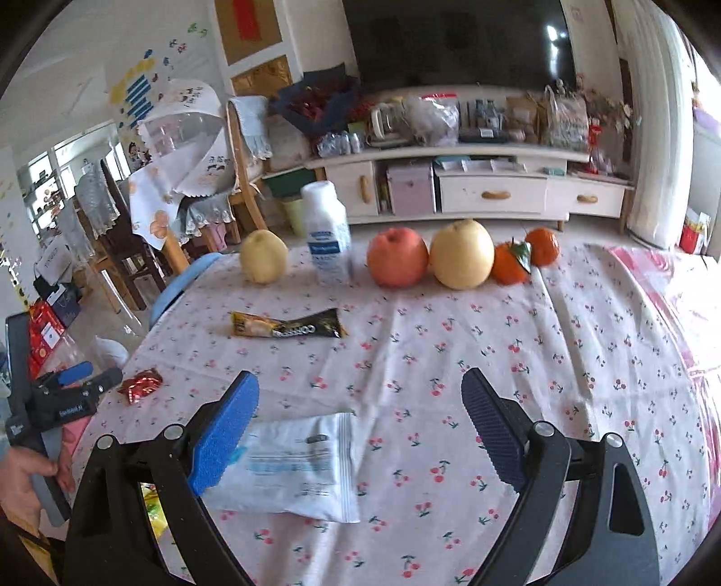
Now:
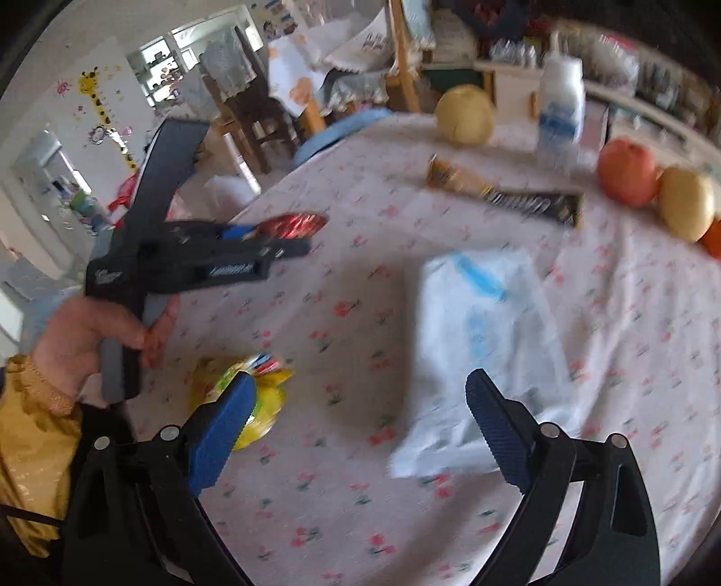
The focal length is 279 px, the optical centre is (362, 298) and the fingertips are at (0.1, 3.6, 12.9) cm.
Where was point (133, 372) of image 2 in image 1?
[60, 497]
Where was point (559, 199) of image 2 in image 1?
[321, 320]
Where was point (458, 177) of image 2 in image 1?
[250, 325]
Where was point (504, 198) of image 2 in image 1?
[284, 332]
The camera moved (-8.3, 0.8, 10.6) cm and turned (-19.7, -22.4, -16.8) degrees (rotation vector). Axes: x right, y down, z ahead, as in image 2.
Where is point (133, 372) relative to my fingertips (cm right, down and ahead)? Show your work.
In image 1: (60, 497)
Lens distortion: too large to triangulate
Depth by eye ≈ 15.5 cm
Right of the camera ≈ -17.8 cm
Down from the camera ≈ 5.8 cm
Offset = (right, down, depth) - fingertips = (-17.8, 5.8, 15.5) - (0.1, 3.6, 12.9) = (-17.9, 2.2, 2.6) cm
Is that point where the fingertips would close? no
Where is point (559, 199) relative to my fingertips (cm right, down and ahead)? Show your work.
In image 1: (321, 320)
Lens distortion: too large to triangulate
Depth by eye ≈ 17.9 cm
Right of the camera ≈ 16.6 cm
Down from the camera ≈ -8.3 cm
Offset = (right, down, depth) - fingertips = (16.6, -8.3, 17.9) - (0.1, 3.6, 12.9) = (16.5, -11.9, 5.0) cm
Is that point where the fingertips would close? no
